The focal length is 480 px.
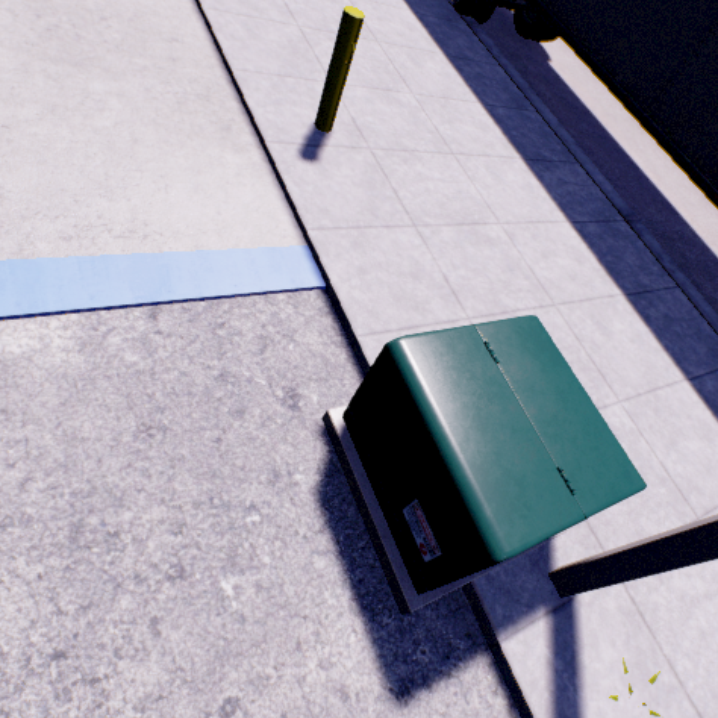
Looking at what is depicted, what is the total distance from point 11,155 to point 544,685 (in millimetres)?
5642

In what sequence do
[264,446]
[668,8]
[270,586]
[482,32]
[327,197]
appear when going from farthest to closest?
[482,32] > [668,8] > [327,197] > [264,446] > [270,586]

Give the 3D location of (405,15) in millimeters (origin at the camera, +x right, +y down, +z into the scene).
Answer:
(798, -5702, 8322)

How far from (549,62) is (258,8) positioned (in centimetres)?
663

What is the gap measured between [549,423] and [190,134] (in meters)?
4.43

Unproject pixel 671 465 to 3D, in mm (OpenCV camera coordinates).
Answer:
(3038, 1040, 4486)

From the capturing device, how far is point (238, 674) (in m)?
2.69

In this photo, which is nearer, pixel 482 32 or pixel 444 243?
pixel 444 243

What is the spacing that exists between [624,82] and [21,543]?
27.5 feet

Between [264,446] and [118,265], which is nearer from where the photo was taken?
[264,446]

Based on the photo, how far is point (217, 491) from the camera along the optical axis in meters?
3.22

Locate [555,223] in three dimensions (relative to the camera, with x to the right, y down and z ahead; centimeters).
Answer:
(257, -175, 626)

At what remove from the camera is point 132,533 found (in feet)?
9.64

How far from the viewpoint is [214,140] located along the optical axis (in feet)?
16.8

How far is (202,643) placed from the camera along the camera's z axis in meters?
2.73

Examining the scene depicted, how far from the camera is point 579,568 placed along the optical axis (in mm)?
3182

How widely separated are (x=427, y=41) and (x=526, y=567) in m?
8.12

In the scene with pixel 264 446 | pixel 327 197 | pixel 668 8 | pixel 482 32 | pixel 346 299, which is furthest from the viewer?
pixel 482 32

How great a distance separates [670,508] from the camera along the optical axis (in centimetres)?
418

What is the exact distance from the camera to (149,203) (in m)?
4.37

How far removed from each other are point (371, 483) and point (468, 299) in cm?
234

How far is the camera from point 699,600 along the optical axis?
3729 millimetres

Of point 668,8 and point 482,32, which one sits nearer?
point 668,8
